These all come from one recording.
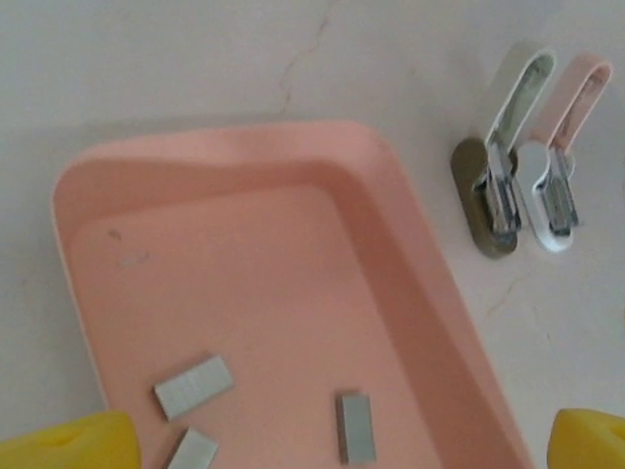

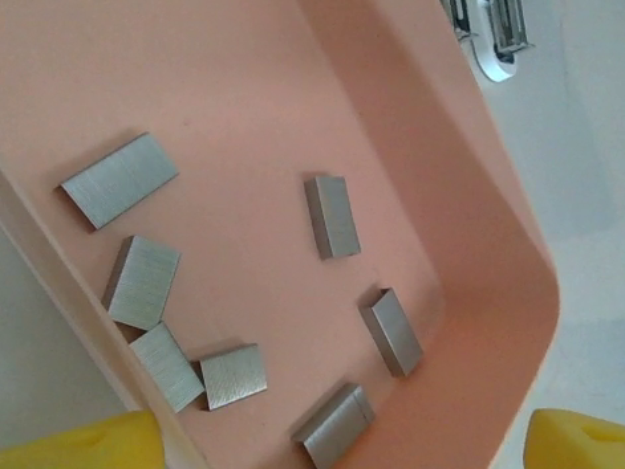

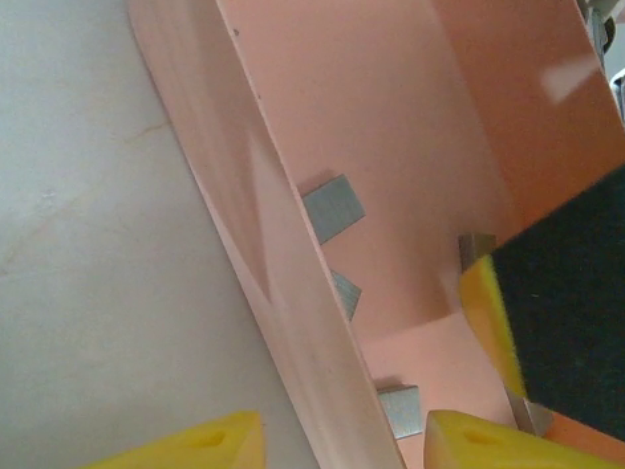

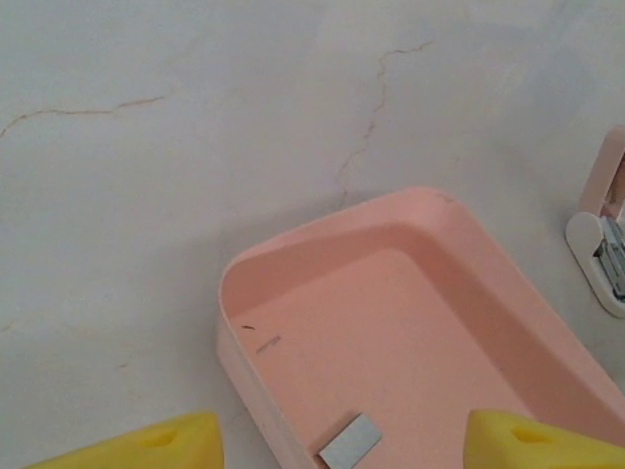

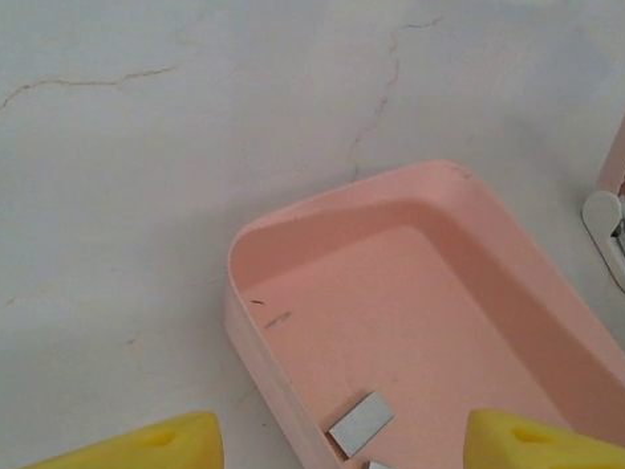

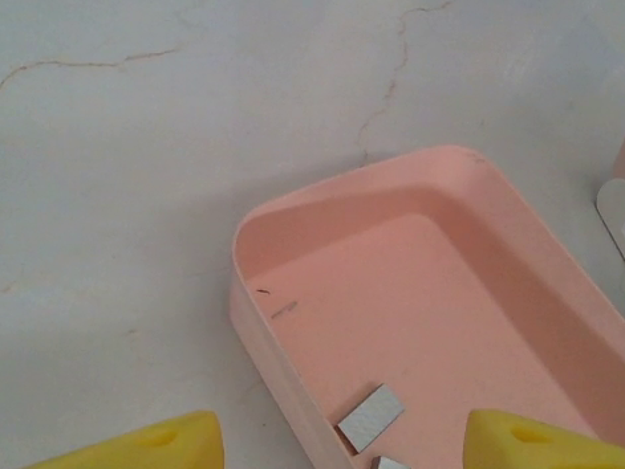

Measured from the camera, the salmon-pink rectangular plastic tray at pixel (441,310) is 228 mm away.
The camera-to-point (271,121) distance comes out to 258 mm.
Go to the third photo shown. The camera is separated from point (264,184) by 90 mm.
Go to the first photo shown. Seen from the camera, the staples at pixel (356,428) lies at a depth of 204 mm.
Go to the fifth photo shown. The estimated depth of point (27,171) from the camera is 213 mm.
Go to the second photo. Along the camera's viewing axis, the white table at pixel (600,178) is 328 mm out.
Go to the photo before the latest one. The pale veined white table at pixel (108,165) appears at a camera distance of 227 mm.
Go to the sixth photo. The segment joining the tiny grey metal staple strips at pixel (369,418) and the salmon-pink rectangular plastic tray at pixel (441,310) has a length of 64 mm.
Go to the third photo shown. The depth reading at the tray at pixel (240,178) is 98 mm.
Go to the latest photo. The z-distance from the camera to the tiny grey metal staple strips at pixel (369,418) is 186 mm.
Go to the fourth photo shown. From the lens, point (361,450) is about 201 mm away.
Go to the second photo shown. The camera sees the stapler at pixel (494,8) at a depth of 247 mm.
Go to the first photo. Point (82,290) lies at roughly 181 mm from the camera.
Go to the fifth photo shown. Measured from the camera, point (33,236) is 199 mm away.
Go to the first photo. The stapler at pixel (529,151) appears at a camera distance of 309 mm.
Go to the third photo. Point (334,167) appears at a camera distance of 145 mm.
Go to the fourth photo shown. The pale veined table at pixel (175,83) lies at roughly 288 mm from the camera.
